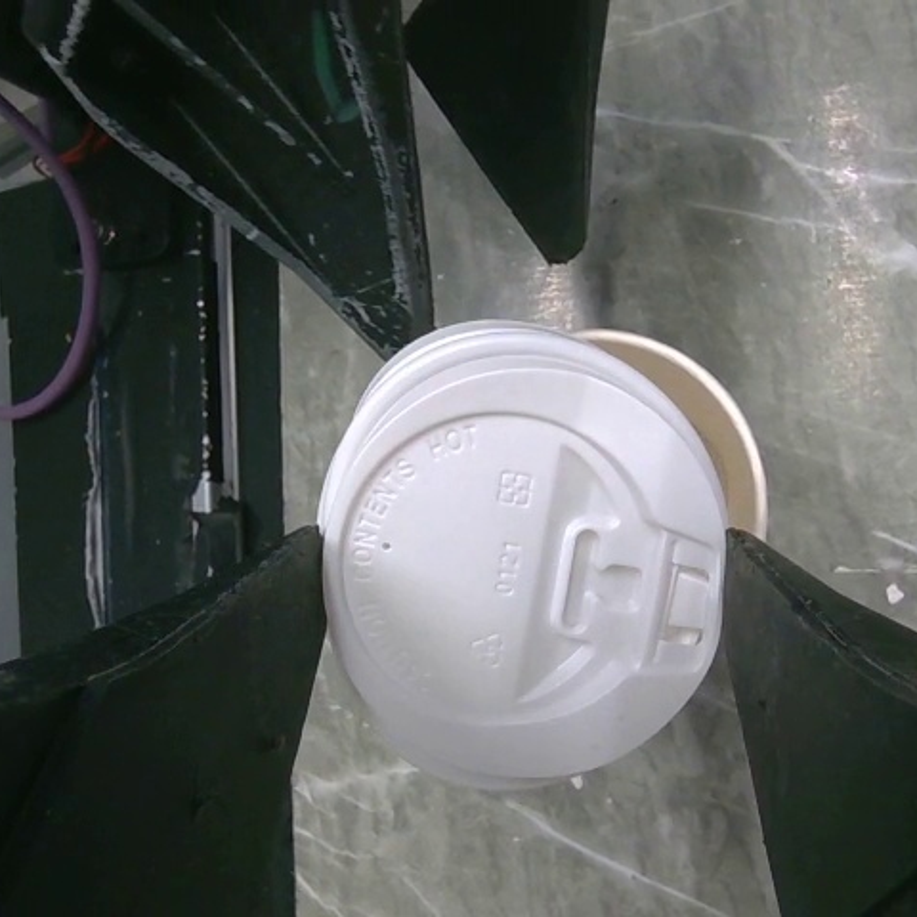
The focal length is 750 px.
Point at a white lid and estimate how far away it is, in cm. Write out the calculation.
Pixel: (522, 501)
Edge pixels: (522, 327), (522, 784)
Size in the image = 784 - 327 = 457 px
Real size ≈ 8.7 cm
Depth = focal length · real size / size in the image = 750 · 8.7 / 457 = 14.3 cm
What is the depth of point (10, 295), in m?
0.38
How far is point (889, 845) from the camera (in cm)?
7.2
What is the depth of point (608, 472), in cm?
14.1
